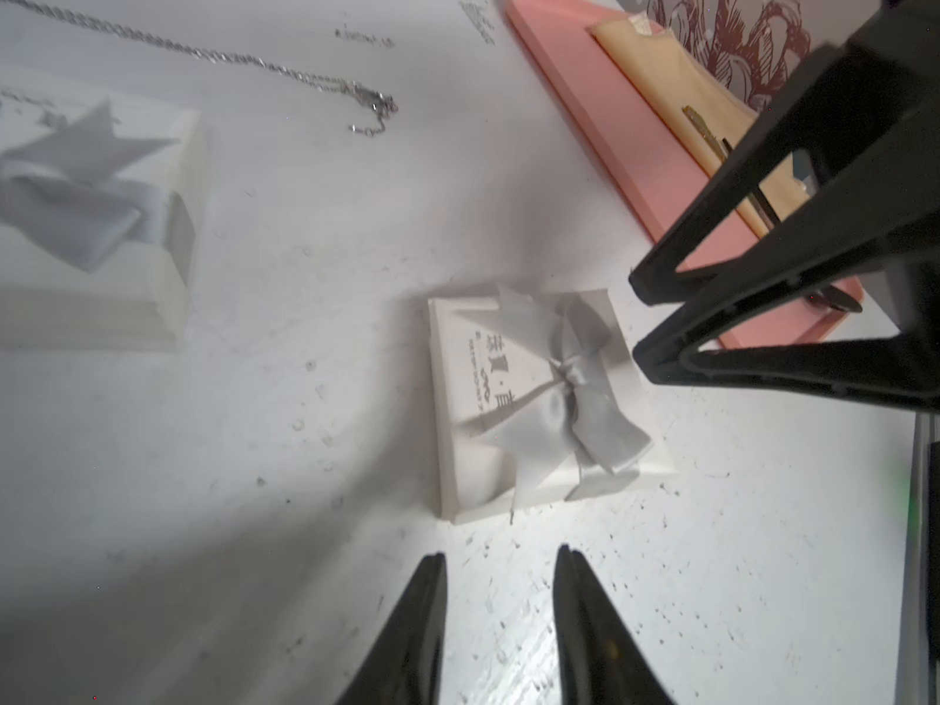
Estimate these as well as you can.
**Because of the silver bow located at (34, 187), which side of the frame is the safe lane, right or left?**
right

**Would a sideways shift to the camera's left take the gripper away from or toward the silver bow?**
toward

